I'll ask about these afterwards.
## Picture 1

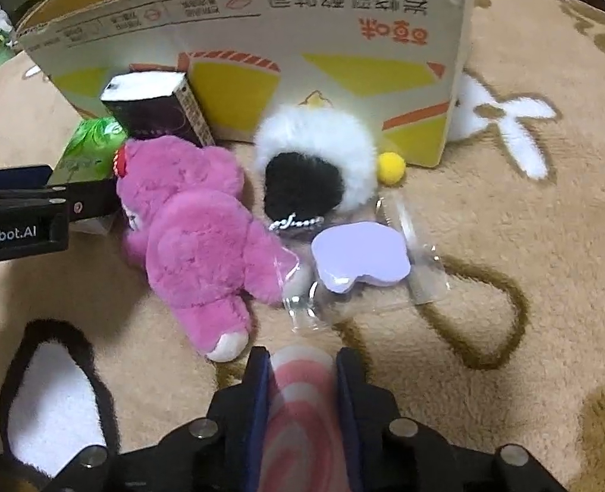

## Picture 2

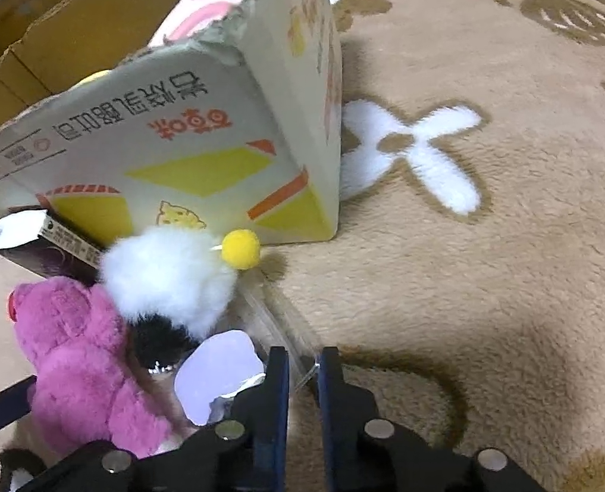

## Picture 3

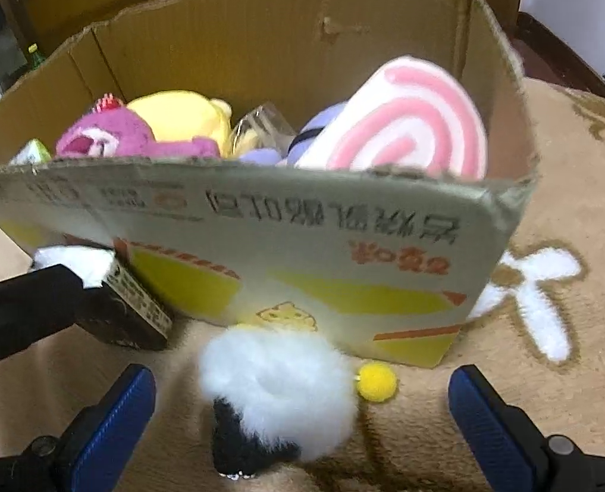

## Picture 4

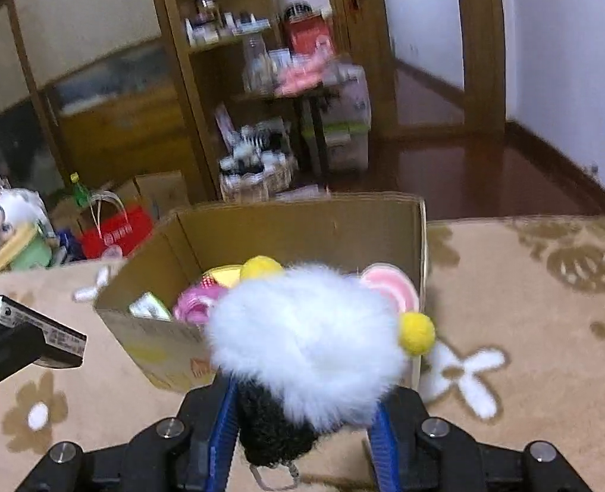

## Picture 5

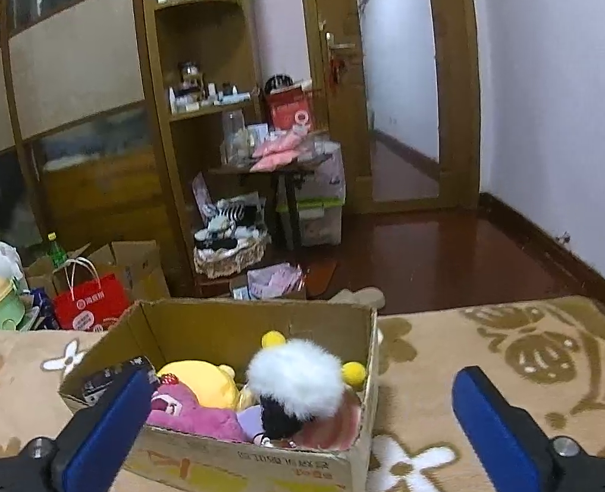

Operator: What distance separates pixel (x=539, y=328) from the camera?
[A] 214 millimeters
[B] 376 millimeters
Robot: [B]
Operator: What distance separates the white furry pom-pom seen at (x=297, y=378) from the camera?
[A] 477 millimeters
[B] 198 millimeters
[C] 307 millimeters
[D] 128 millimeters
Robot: [B]
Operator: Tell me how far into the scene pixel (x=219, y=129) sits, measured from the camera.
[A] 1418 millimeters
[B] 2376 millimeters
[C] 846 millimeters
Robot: [A]
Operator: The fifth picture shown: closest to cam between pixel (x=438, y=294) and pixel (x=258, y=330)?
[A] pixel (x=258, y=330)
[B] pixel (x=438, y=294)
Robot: [A]
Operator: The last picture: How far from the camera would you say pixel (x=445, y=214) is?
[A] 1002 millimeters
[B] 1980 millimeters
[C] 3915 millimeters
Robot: [B]
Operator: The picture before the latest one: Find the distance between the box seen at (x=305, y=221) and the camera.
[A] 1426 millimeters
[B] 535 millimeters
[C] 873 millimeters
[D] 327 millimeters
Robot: [D]
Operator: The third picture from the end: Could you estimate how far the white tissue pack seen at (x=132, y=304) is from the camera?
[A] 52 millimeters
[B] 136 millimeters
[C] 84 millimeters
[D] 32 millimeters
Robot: [B]
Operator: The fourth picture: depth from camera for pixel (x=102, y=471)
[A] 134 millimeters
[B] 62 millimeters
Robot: [B]
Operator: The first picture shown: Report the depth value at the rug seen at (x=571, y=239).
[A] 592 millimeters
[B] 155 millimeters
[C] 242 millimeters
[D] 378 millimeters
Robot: [B]
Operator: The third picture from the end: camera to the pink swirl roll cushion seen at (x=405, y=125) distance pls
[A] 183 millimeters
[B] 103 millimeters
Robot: [B]
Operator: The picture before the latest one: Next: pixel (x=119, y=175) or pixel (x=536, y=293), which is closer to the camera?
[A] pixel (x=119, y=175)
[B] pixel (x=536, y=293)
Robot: [B]
